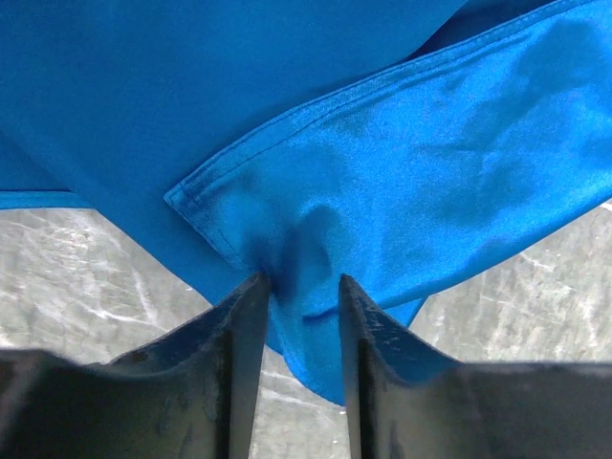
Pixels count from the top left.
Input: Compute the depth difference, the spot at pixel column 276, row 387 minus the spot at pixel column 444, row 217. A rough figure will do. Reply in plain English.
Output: The depth of the spot at pixel column 276, row 387 exceeds that of the spot at pixel column 444, row 217 by 5 cm.
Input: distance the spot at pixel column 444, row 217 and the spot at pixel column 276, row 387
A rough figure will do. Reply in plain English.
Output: As the crow flies, the spot at pixel column 444, row 217 to the spot at pixel column 276, row 387 is 13 cm.
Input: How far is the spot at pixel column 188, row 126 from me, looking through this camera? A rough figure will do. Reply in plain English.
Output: In this image, the depth of the spot at pixel column 188, row 126 is roughly 15 cm.
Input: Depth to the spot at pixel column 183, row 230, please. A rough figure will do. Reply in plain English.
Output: Seen from the camera, the spot at pixel column 183, row 230 lies at a depth of 16 cm.
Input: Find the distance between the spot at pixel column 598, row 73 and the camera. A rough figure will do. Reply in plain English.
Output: In this image, the depth of the spot at pixel column 598, row 73 is roughly 18 cm.
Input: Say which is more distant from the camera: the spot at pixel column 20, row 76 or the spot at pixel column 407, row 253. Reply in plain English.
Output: Of the spot at pixel column 20, row 76 and the spot at pixel column 407, row 253, the more distant from the viewpoint is the spot at pixel column 407, row 253.
